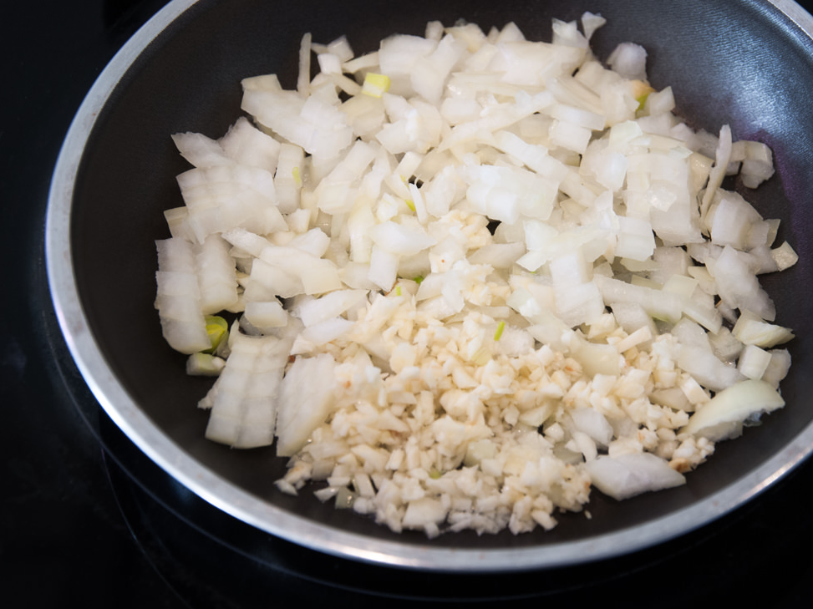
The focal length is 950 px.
Query: What does the pile of chopped vegetable @ (471, 280) measure across?
(1) 5.9in
(2) 3.3in
(3) 1.9in
(4) 1.1in
Result: 1
Query: What does the diced onion piece @ (733, 410) measure across?
Result: 0.4in
Query: Please estimate the real-world length of the diced onion piece @ (733, 410), taking its longest visible dimension.
Result: 0.9in
Query: What distance separates the pile of chopped vegetable @ (471, 280) from the camera?
(1) 8.9in
(2) 16.6in
(3) 2.5in
(4) 4.7in
Result: 1
Query: Checking: how far is the pile of chopped vegetable @ (471, 280) from the diced onion piece @ (733, 410)?
(1) 2.6in
(2) 1.5in
Result: 1
